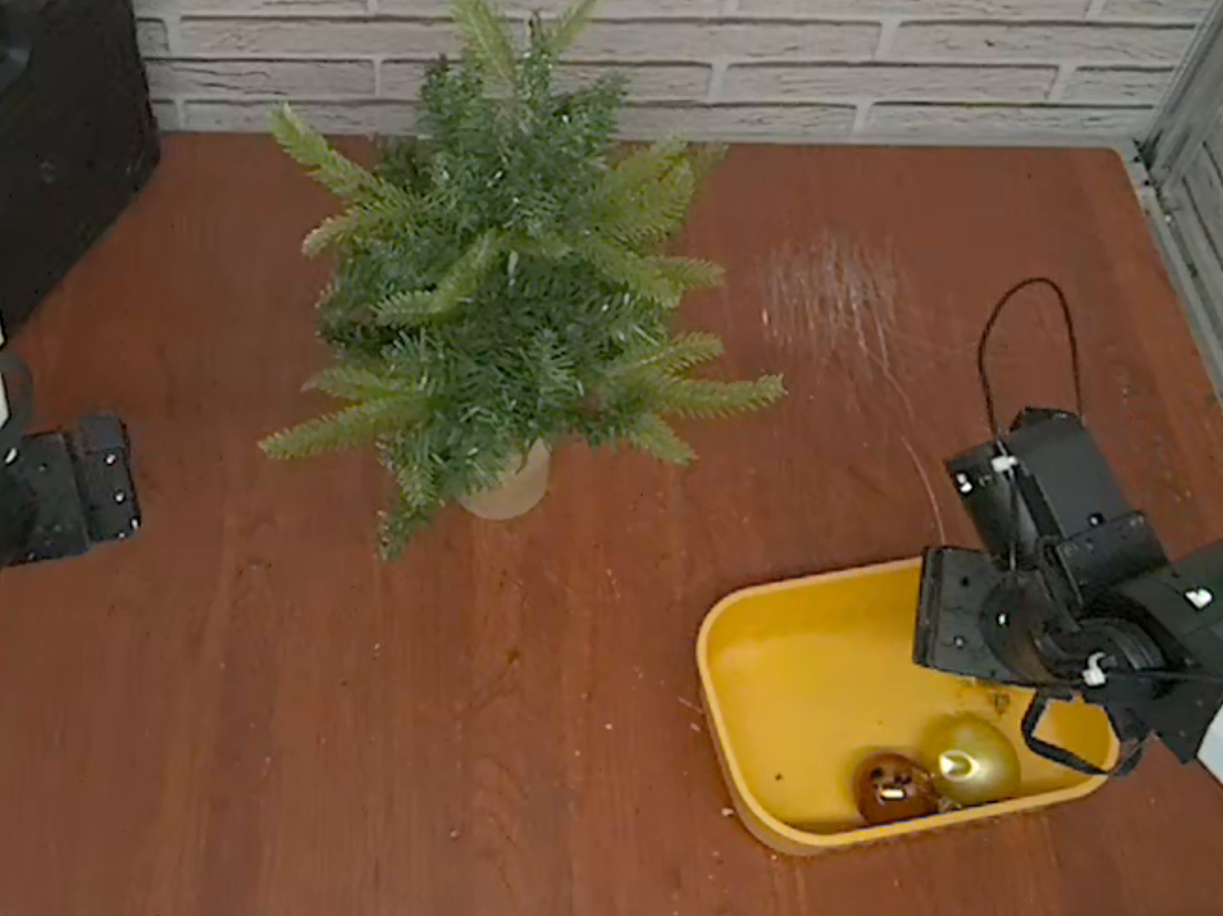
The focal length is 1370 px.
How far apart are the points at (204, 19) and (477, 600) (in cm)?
55.3
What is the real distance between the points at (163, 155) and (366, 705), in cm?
54.1
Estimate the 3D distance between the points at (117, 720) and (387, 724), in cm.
17.9
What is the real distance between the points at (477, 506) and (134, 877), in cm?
33.2
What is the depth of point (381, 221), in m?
0.789
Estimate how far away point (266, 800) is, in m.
0.863
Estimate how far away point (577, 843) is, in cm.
85.9
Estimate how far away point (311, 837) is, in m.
0.858
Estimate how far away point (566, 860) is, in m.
0.843
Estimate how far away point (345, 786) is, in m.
0.873
